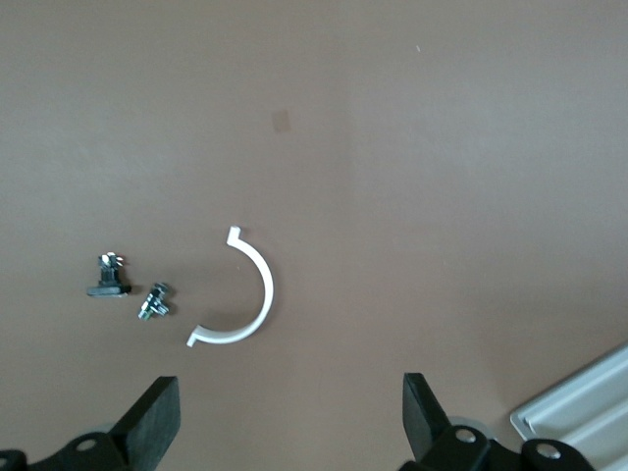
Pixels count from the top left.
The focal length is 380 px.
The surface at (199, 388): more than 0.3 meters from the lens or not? Yes
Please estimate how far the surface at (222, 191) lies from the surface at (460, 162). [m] 0.347 meters
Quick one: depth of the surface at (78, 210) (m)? 0.570 meters
